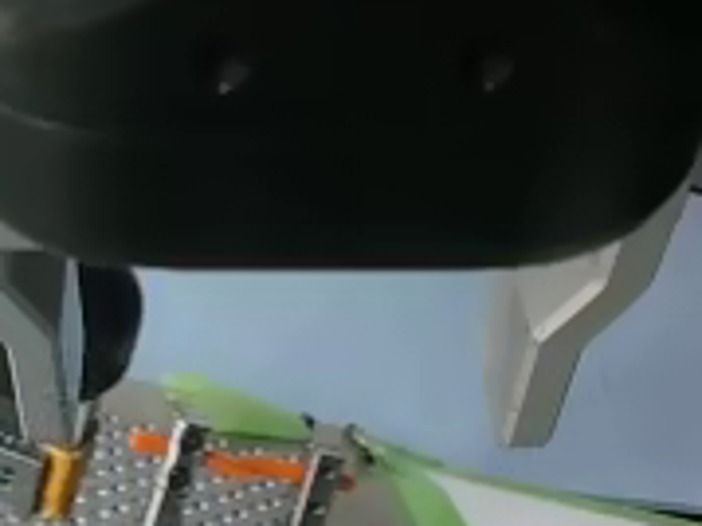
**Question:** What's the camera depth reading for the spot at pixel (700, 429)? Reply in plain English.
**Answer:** From the viewpoint of this photo, the spot at pixel (700, 429) is 852 millimetres away.

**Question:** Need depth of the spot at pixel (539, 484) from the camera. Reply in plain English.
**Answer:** From the look of it, the spot at pixel (539, 484) is 758 millimetres from the camera.

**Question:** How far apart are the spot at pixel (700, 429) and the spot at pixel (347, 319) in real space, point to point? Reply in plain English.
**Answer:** distance from the spot at pixel (700, 429) to the spot at pixel (347, 319) is roughly 252 millimetres

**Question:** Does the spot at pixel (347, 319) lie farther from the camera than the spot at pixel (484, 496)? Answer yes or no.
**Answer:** Yes.

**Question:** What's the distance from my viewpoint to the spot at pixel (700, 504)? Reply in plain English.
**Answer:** From the lens, the spot at pixel (700, 504) is about 788 millimetres away.

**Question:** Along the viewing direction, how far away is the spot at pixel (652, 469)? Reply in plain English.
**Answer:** Looking through the camera, the spot at pixel (652, 469) is about 804 millimetres away.

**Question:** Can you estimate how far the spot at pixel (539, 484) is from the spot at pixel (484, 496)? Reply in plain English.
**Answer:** The real-world distance between the spot at pixel (484, 496) and the spot at pixel (539, 484) is approximately 70 millimetres.

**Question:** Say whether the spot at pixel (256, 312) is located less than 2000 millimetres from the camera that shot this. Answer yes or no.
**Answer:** Yes.

